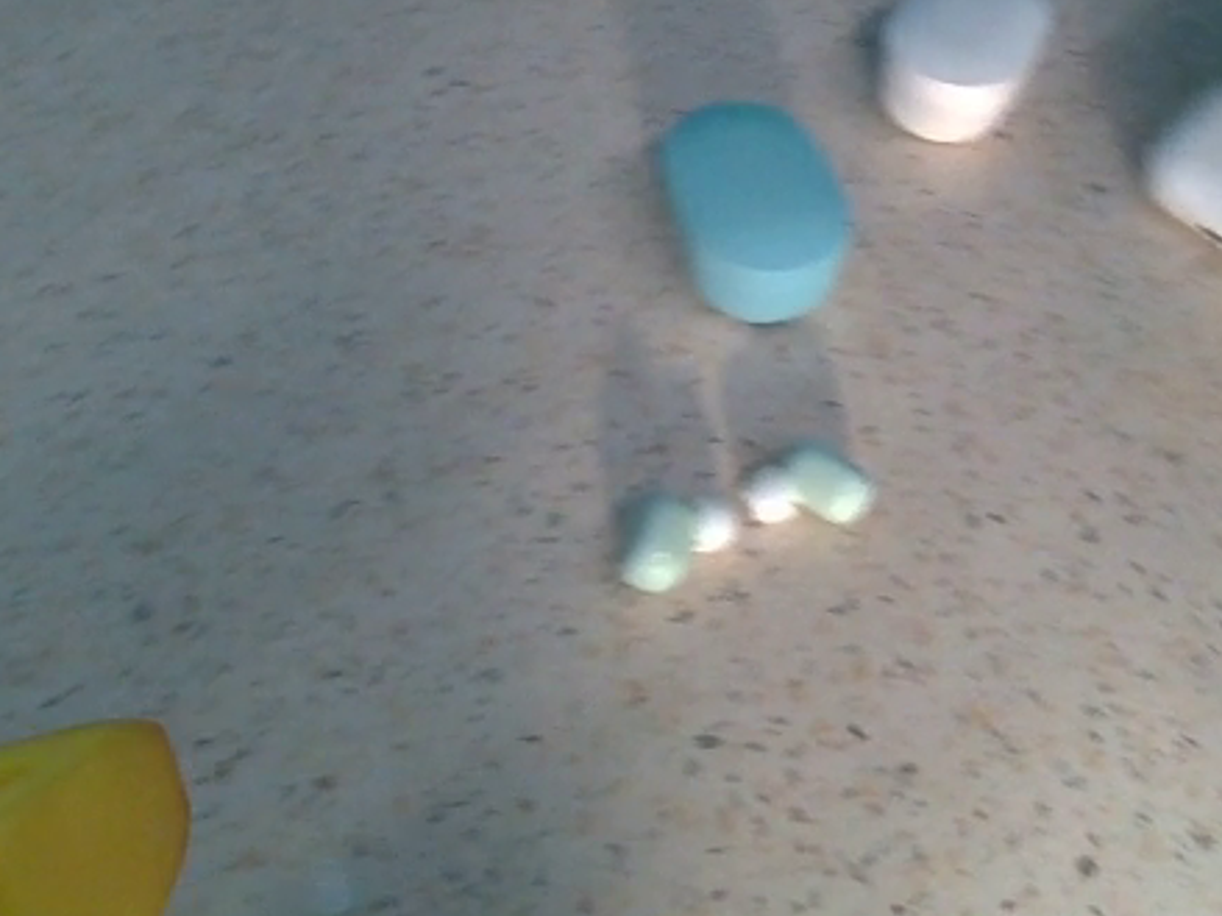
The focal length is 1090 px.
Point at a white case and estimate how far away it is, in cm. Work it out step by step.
Location: (964, 51)
Edges: (889, 11), (1020, 90)
Apparent span = √((1020 - 889)² + (90 - 11)²) = 153 px
Real span ≈ 4.3 cm
Depth = focal length × real span / apparent span = 1090 × 4.3 / 153 = 30.6 cm
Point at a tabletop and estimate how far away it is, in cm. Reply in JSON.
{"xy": [229, 424], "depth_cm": 24.5}
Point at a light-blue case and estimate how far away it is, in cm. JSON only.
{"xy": [755, 212], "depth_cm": 25.6}
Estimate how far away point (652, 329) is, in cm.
26.7
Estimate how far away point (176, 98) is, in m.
0.303
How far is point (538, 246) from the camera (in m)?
0.280
